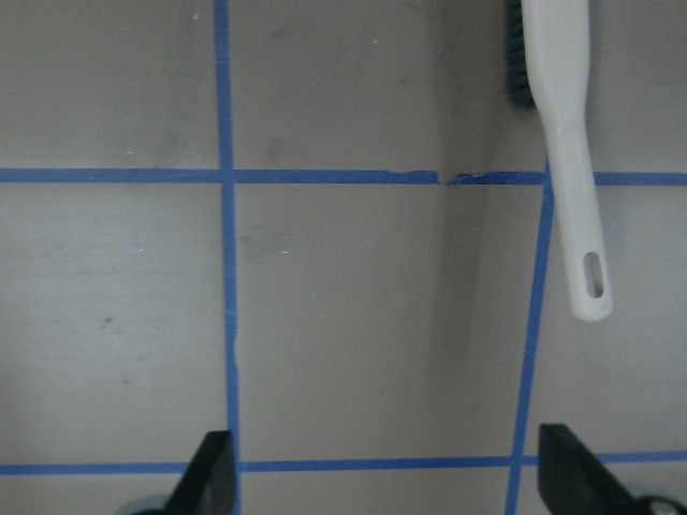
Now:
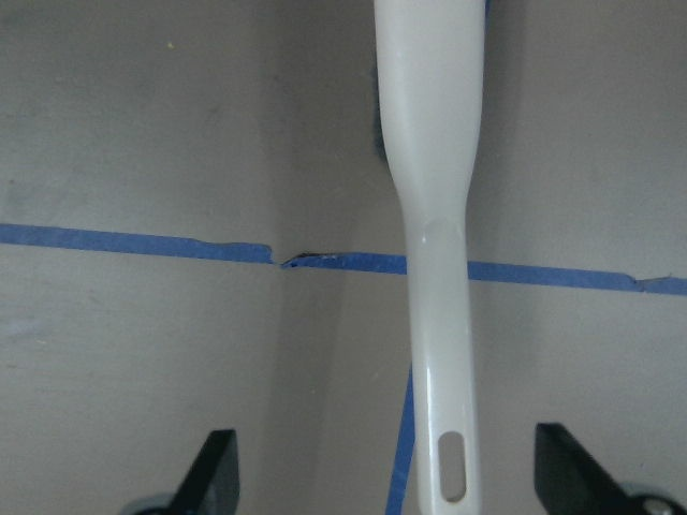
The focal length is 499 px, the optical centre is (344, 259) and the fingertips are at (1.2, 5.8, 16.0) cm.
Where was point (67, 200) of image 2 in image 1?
[306, 150]
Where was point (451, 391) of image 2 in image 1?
[587, 228]
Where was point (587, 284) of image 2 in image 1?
[657, 182]
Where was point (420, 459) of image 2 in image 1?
[568, 275]
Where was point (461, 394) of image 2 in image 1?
[593, 230]
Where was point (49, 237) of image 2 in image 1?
[293, 176]
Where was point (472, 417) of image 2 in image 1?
[603, 246]
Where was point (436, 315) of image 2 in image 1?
[572, 184]
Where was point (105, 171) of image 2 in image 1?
[331, 128]
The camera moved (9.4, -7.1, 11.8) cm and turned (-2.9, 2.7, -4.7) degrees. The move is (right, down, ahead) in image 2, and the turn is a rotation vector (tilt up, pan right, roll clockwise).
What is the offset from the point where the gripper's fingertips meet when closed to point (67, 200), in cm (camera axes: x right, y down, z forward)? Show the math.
Match in image 1: (306, 150)
Lens distortion: small
Corrected for the turn = (306, 150) rotated by (2.9, -2.7, 4.7) degrees = (292, 119)
Disparity in x = 292 − 67 = 225 px
Pixels from centre = 292 − 344 = -52 px
Depth = (focal length × move right − pixels from centre × move ahead) / disparity = (499 × 9.4 − (-52) × 11.8) / 225 = (4690.6 − (-613.6)) / 225 = 5304.2 / 225 = 23.6 cm
Right of the camera = (x − centre x) × depth / focal length = (67 − 344) × 23.6 / 499 = -13.1 cm
Down from the camera = (y − centre y) × depth / focal length = (200 − 259) × 23.6 / 499 = -2.8 cm
From the fingertips = (right, down, depth) − fingertips = (-13.1, -2.8, 23.6) − (1.2, 5.8, 16.0) = (-14.3, -8.6, 7.6) cm
Between the fingers? no
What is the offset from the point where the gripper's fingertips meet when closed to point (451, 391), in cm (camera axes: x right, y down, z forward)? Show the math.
Match in image 1: (587, 228)
Lens distortion: small
Corrected for the turn = (587, 228) rotated by (2.9, -2.7, 4.7) degrees = (562, 222)
Disparity in y = 222 − 391 = -169 px
Pixels from centre = 222 − 259 = -37 px
Depth = (focal length × move down − pixels from centre × move ahead) / disparity = (499 × (-7.1) − (-37) × 11.8) / (-169) = (-3542.9 − (-436.6)) / (-169) = -3106.3 / (-169) = 18.4 cm
Right of the camera = (x − centre x) × depth / focal length = (451 − 344) × 18.4 / 499 = 3.9 cm
Down from the camera = (y − centre y) × depth / focal length = (391 − 259) × 18.4 / 499 = 4.9 cm
From the fingertips = (right, down, depth) − fingertips = (3.9, 4.9, 18.4) − (1.2, 5.8, 16.0) = (2.7, -0.9, 2.4) cm
Between the fingers? no
